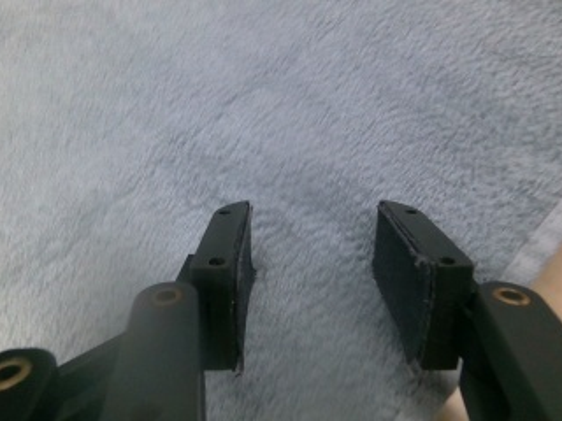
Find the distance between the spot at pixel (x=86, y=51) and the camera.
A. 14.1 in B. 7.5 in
B
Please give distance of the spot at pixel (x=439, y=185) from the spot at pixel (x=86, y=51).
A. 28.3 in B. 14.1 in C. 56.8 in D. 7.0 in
D
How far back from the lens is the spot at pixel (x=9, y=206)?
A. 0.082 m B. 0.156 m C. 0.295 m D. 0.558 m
B
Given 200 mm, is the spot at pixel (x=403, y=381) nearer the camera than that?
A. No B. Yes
B
